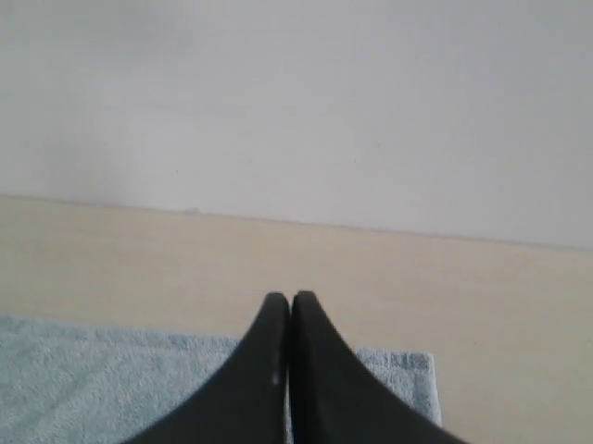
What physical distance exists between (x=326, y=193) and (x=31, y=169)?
37.9cm

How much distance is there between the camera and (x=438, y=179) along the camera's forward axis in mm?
524

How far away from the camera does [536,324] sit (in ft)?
1.533

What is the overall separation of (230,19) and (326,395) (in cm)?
42.1

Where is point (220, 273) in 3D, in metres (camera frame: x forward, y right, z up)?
(0.519, -0.085, -0.081)

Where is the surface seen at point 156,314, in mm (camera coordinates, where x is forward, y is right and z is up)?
(473, -143, -115)

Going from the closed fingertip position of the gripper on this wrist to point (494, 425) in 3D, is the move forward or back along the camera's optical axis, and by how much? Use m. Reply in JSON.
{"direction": "forward", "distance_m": 0.263}

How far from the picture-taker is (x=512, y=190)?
0.523 meters

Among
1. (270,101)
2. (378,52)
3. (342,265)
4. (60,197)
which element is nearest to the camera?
(378,52)

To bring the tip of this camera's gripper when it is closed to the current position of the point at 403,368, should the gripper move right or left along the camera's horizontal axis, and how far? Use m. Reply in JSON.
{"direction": "right", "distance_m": 0.101}

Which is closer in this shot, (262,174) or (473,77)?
(473,77)

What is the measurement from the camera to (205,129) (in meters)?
0.519

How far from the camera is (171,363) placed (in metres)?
0.426

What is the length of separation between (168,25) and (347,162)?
0.236 metres

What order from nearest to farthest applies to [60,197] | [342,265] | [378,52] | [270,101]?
[378,52], [270,101], [342,265], [60,197]

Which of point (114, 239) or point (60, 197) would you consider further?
point (60, 197)

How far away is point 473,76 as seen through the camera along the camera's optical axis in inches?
17.50

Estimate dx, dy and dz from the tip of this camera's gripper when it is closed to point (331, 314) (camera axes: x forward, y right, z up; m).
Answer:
(0.354, 0.039, -0.084)

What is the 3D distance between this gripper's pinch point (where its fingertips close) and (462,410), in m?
0.342

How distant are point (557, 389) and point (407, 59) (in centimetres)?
33.0

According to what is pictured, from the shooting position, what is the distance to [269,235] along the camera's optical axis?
57.2 centimetres

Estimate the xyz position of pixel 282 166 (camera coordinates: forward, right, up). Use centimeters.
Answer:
(53.9, -1.5, 4.2)

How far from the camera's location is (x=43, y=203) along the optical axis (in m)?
0.617

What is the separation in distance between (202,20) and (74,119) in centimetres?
20.5

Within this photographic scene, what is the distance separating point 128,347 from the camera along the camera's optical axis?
1.444 ft

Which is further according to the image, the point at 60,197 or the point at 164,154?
the point at 60,197

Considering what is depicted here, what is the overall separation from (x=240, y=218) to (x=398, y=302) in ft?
0.750
